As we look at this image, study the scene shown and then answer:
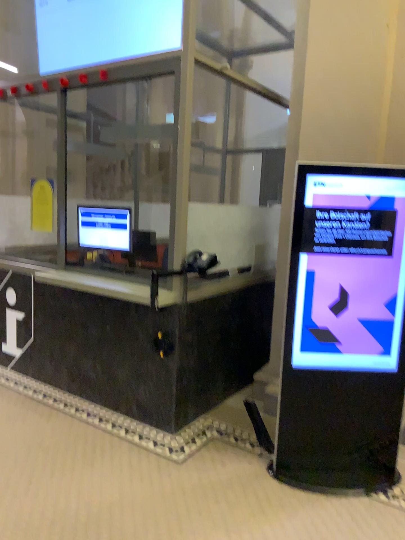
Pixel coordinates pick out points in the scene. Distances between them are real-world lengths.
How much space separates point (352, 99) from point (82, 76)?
6.29ft

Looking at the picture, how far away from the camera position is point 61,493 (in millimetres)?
2396

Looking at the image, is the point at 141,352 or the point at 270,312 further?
the point at 270,312

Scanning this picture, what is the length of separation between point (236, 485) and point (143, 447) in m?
0.67

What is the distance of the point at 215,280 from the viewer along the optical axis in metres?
3.24

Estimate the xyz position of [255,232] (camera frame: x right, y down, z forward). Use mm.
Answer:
(474, -284, 3969)

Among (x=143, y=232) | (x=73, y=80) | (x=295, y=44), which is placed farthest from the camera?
(x=143, y=232)

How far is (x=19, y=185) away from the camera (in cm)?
464

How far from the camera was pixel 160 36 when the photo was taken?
3410 millimetres

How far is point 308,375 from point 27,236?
3.25 metres

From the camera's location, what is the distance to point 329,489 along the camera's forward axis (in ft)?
8.32

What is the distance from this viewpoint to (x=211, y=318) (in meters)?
3.30

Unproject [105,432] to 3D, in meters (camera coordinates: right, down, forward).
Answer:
(-0.66, 1.15, 3.06)

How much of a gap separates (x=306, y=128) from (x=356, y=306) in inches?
52.6

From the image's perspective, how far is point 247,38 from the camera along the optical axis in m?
3.77

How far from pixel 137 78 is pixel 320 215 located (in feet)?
5.26

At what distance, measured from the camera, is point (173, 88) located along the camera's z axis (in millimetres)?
2994

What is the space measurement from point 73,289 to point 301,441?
6.21ft

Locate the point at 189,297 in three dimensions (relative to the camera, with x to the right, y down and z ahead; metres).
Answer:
(-0.08, 0.22, 2.96)

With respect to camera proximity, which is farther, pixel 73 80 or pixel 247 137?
pixel 247 137

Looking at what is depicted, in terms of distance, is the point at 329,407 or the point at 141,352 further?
the point at 141,352

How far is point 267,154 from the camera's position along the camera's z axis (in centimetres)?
404

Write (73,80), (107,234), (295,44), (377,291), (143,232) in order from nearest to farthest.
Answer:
(377,291), (295,44), (73,80), (107,234), (143,232)
